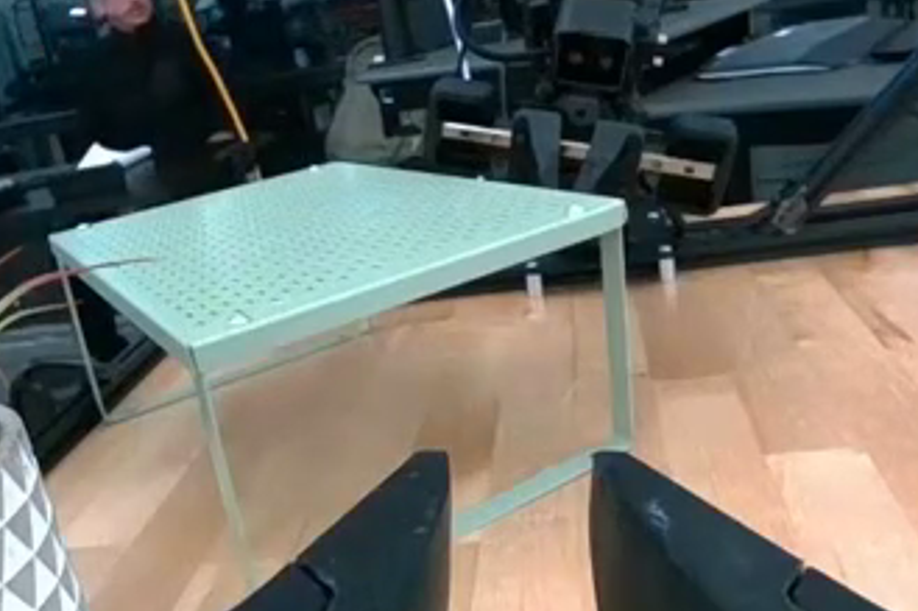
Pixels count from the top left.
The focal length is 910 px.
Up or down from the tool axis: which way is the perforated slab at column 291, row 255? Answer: Down.
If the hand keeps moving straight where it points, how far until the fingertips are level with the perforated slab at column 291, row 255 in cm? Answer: 33.5 cm.
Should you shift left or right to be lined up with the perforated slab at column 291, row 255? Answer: Left.
